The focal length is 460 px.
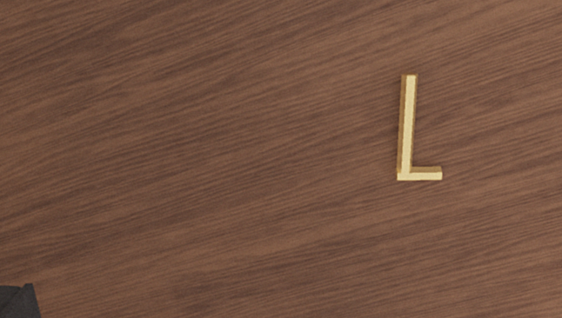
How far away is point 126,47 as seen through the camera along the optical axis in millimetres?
269

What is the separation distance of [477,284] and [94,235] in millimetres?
273

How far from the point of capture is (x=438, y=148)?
0.930 feet

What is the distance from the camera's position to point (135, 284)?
0.34 meters

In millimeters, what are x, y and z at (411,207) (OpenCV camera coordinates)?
(87, 32, 302)

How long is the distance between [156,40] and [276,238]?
0.15 m

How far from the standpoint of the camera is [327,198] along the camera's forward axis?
303 mm

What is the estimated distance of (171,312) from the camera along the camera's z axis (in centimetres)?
35.1

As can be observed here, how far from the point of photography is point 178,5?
0.26 meters

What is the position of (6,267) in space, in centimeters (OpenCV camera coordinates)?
(-20.3, 8.0, 34.3)

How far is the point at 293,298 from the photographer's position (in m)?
0.34

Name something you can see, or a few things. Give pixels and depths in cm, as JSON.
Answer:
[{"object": "hex key", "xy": [408, 135], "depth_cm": 27.3}]

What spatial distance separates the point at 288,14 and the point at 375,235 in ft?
0.52

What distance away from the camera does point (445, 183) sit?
0.29 m
